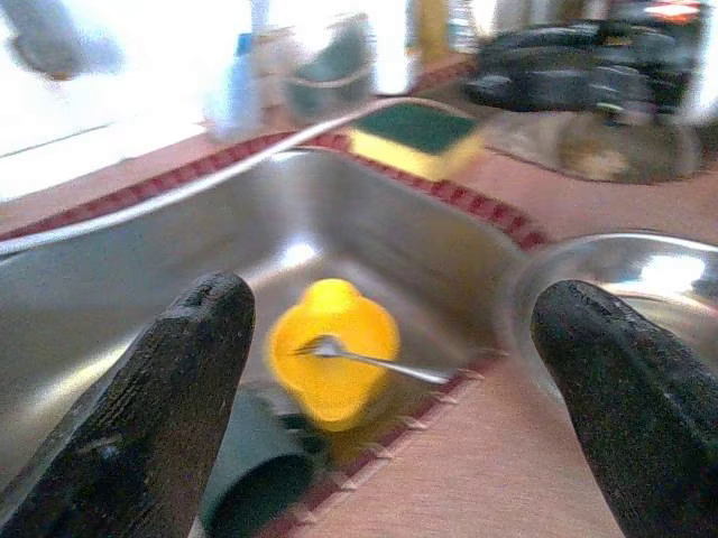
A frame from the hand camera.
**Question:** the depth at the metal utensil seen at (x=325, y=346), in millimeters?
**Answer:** 378 mm

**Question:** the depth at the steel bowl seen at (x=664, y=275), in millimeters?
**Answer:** 237 mm

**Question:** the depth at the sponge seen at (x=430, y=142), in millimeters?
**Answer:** 368 mm

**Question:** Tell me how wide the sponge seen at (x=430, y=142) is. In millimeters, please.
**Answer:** 108 mm

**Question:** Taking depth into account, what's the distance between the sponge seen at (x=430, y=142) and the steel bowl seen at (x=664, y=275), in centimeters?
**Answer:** 20 cm

